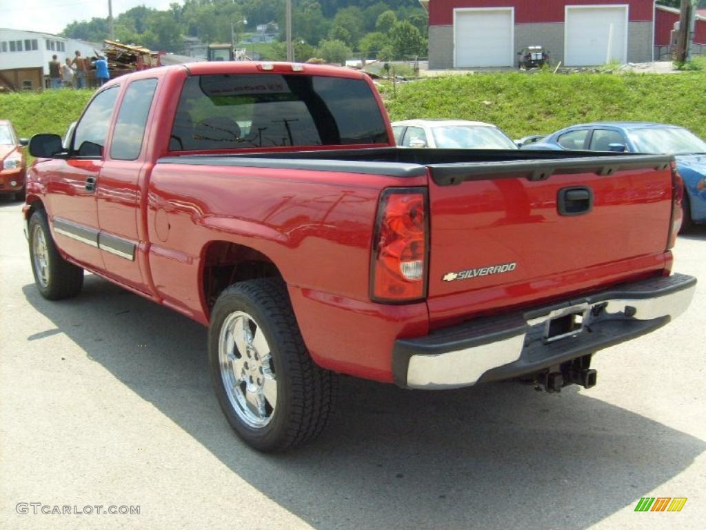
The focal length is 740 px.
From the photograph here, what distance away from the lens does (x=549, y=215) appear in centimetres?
332

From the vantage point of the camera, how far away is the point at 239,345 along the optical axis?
12.7 ft

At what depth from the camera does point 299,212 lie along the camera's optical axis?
329 cm

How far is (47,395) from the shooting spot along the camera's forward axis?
459 centimetres

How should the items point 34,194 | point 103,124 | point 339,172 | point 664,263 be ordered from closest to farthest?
point 339,172 < point 664,263 < point 103,124 < point 34,194

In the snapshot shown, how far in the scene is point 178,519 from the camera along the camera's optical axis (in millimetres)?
3186

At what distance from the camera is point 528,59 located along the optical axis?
33.8 metres

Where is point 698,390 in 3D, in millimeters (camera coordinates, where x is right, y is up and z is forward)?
(2105, -768, 4535)

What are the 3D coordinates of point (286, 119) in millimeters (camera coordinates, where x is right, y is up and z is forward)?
(-458, 1000, 5121)

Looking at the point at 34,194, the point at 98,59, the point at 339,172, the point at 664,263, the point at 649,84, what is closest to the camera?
the point at 339,172

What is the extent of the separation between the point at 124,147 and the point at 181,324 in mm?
1700

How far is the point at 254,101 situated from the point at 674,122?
1643 centimetres

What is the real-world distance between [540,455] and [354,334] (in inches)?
52.3

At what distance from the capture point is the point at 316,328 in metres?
3.25

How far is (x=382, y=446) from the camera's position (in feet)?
12.7

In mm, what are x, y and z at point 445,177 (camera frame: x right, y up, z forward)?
(367, 348, 2943)

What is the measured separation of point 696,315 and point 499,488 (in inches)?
137

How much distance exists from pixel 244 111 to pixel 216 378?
6.19 ft

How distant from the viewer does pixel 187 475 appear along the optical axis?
356 centimetres

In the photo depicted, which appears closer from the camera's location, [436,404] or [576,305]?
[576,305]

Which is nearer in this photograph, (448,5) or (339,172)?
(339,172)

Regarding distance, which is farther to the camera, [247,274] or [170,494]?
[247,274]

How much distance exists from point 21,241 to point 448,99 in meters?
14.8
